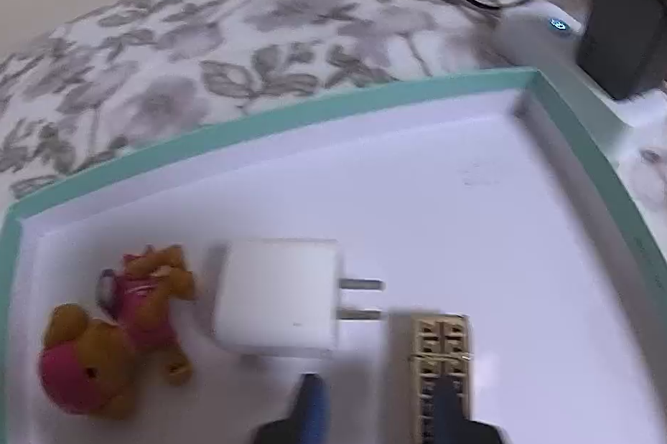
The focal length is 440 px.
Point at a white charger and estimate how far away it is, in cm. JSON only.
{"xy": [278, 288], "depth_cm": 15.1}
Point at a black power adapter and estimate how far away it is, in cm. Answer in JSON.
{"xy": [642, 16], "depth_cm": 14.9}
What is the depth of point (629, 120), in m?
0.19
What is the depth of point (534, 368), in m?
0.16
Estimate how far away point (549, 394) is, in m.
0.16
